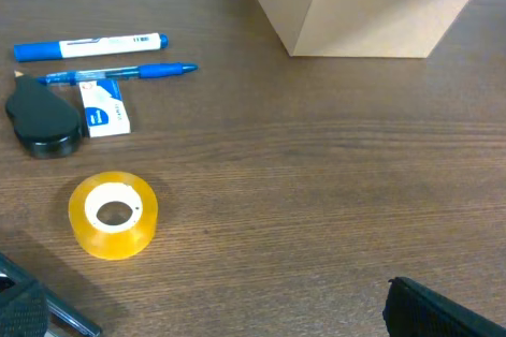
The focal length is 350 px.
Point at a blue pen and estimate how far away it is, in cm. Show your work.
Location: (149, 71)
Endpoints: (38, 80), (196, 67)
Span in pixels = √((196 - 38)² + (80 - 67)²) = 159 px
Real span ≈ 13.9 cm
Depth = focal length × real span / span in pixels = 350 × 13.9 / 159 = 30.6 cm
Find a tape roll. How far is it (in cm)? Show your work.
Location: (114, 242)
Endpoints: (69, 215), (156, 215)
Span in pixels = 156 - 69 = 87 px
Real span ≈ 5.2 cm
Depth = focal length × real span / span in pixels = 350 × 5.2 / 87 = 20.9 cm
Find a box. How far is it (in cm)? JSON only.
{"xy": [338, 17], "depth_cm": 36.0}
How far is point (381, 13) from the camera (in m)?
0.366
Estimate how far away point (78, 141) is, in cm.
26.0
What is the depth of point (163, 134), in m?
0.288
